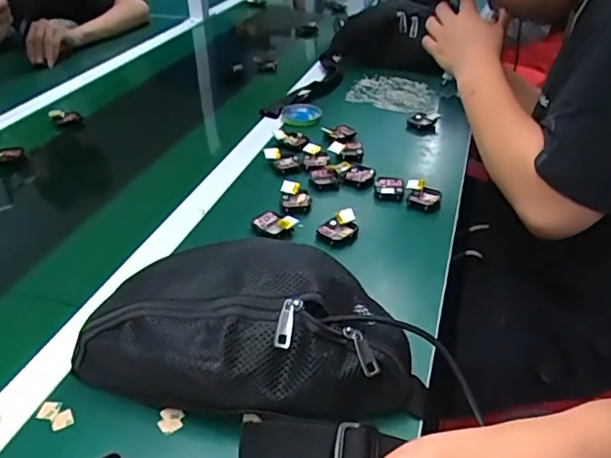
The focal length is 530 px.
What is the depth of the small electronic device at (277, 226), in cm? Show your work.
Edges: (252, 220), (293, 230)
Real size ≈ 4.9 cm
Apparent size = √((293 − 252)² + (230 − 220)²) = 42 px
Depth = focal length × real size ÷ apparent size = 530 × 4.9 ÷ 42 = 61.8 cm
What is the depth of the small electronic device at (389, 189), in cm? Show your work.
Edges: (373, 189), (404, 189)
Real size ≈ 4.1 cm
Apparent size = 404 − 373 = 31 px
Depth = focal length × real size ÷ apparent size = 530 × 4.1 ÷ 31 = 70.1 cm
